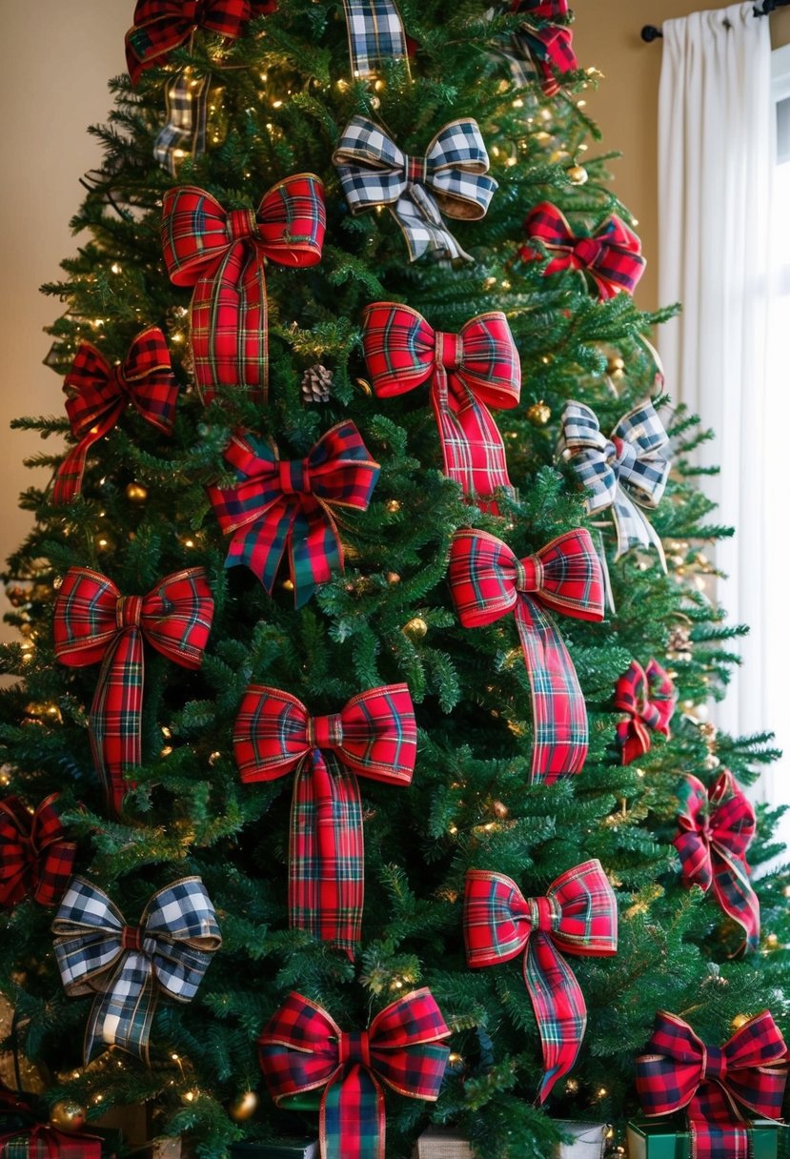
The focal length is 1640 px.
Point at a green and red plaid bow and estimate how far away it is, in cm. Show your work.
Pixel: (326, 790)
Opposite edges: (326, 717), (328, 939)
Span in the image = sqrt((328 - 326)^2 + (939 - 717)^2) = 222 px
True span: about 24.5 cm
Depth = focal length * true span / span in the image = 1640 * 24.5 / 222 = 181.0 cm
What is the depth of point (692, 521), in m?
2.36
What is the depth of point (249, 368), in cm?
192.6
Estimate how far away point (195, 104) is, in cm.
210.4
